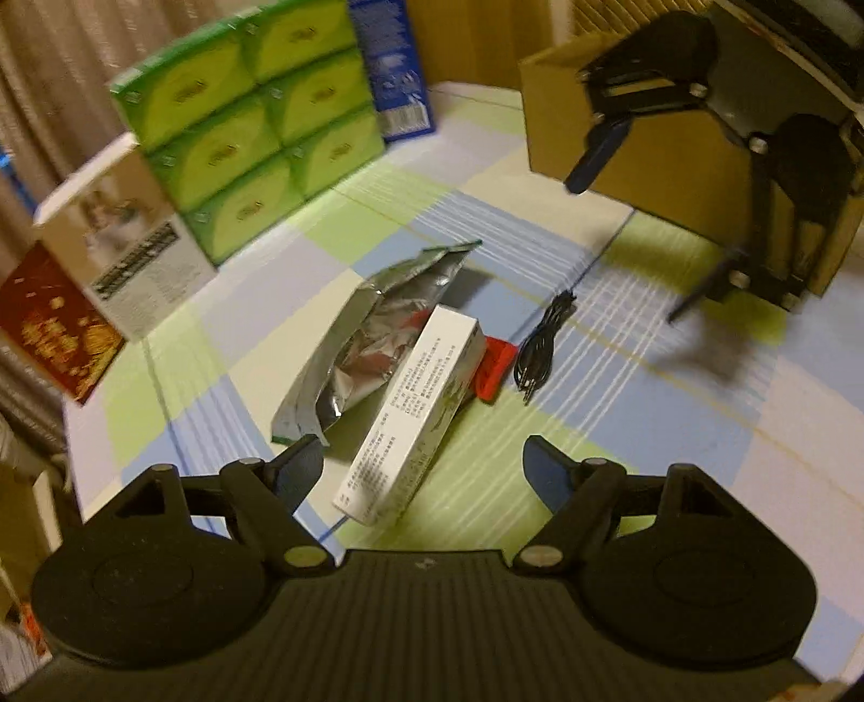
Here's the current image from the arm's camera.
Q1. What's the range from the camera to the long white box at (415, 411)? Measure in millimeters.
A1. Depth: 205 mm.

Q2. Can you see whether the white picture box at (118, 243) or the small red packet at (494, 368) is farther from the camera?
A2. The white picture box is deeper.

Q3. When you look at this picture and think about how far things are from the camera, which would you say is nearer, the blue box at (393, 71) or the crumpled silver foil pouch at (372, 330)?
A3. Pretty sure it's the crumpled silver foil pouch.

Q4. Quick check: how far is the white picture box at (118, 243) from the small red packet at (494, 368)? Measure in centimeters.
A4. Roughly 37.0 cm in a straight line.

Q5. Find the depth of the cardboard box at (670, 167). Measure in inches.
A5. Around 10.9 in.

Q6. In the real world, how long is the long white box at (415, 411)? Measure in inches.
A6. About 4.9 in, I think.

